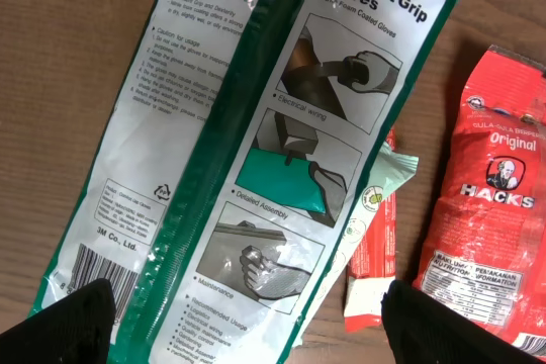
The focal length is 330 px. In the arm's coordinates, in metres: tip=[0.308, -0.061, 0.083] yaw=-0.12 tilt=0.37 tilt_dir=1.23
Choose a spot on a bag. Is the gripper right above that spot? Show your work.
Bag: at (215, 261)
Going straight down, the gripper lands at: (233, 245)
Error right in the picture: about -0.008 m
Error up in the picture: about -0.008 m
Picture right, in the arm's axes = (cos(yaw), sin(yaw)) = (cos(-0.12), sin(-0.12)) = (0.993, -0.120)
Picture up, in the arm's axes = (-sin(yaw), cos(yaw)) = (0.120, 0.993)
Move = error right * picture right + error up * picture up = -0.008 * (0.993, -0.120) + (-0.008) * (0.120, 0.993) = (-0.009, -0.007) m
New position = tip + move = (0.308, -0.061) + (-0.009, -0.007) = (0.299, -0.068) m
Distance to move = sqrt((-0.009)^2 + (-0.007)^2) = 0.011 m
Lined up (within 0.02 m)? 0.011 < 0.02, so yes
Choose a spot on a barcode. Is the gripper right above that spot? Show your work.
Barcode: at (94, 267)
Going straight down, the gripper lands at: (233, 245)
Error right in the picture: about -0.069 m
Error up in the picture: about -0.015 m
Picture right, in the arm's axes = (cos(yaw), sin(yaw)) = (cos(-0.12), sin(-0.12)) = (0.993, -0.120)
Picture up, in the arm's axes = (-sin(yaw), cos(yaw)) = (0.120, 0.993)
Move = error right * picture right + error up * picture up = -0.069 * (0.993, -0.120) + (-0.015) * (0.120, 0.993) = (-0.070, -0.007) m
New position = tip + move = (0.308, -0.061) + (-0.070, -0.007) = (0.238, -0.068) m
Distance to move = sqrt((-0.070)^2 + (-0.007)^2) = 0.070 m
Lined up (within 0.02 m)? 0.070 >= 0.02, so no
